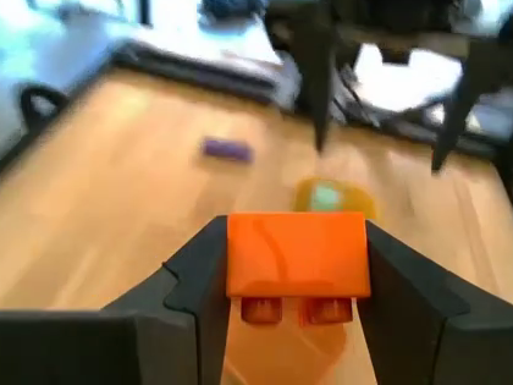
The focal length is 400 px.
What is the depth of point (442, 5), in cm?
24.4
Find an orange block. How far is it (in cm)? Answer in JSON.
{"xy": [297, 251], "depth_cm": 9.0}
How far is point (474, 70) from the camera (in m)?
0.261
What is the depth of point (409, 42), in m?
0.272
